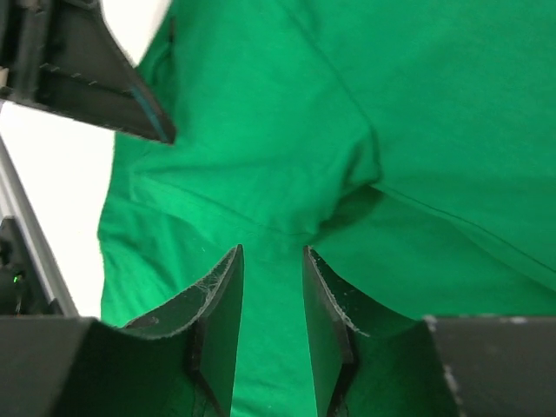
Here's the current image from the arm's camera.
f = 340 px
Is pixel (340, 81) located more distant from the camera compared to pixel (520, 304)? yep
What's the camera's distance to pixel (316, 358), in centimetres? roughly 10.4 centimeters
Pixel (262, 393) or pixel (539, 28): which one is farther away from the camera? pixel (262, 393)
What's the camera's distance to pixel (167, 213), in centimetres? roughly 24.3 centimeters
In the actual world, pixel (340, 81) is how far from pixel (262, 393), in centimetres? roughly 18.1 centimeters
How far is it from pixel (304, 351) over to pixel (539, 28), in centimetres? roughly 18.0 centimeters
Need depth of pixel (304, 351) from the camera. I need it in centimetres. roughly 18.5 centimeters
